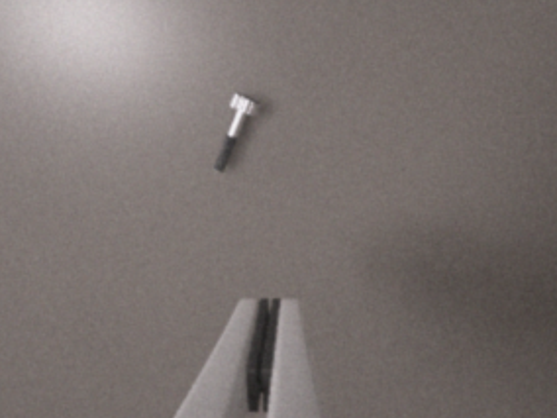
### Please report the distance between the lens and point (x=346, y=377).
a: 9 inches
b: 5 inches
a

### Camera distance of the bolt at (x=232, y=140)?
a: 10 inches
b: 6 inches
b

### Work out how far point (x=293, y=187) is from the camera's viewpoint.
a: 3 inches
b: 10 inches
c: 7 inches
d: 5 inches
c

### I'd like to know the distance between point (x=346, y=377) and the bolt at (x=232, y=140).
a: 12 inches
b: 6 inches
b

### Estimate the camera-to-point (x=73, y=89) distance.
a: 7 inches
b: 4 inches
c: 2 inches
a

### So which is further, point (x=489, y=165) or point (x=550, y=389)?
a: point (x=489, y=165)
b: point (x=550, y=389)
b

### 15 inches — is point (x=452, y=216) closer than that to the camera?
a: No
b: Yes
b

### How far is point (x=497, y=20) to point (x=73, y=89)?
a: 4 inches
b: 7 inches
b

